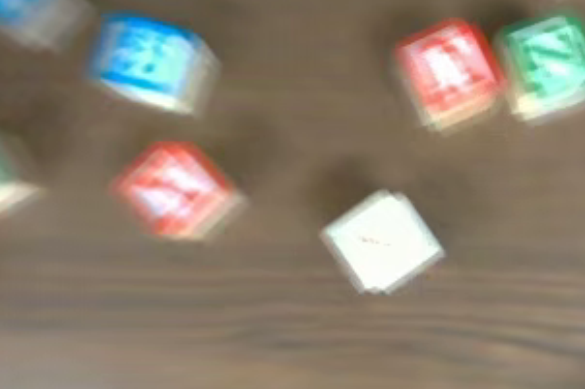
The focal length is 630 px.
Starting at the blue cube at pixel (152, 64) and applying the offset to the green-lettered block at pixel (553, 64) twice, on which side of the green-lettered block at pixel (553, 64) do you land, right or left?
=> Right
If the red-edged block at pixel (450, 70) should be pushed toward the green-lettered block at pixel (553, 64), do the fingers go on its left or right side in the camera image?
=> Left
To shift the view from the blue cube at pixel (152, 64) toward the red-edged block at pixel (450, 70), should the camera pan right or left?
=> Right
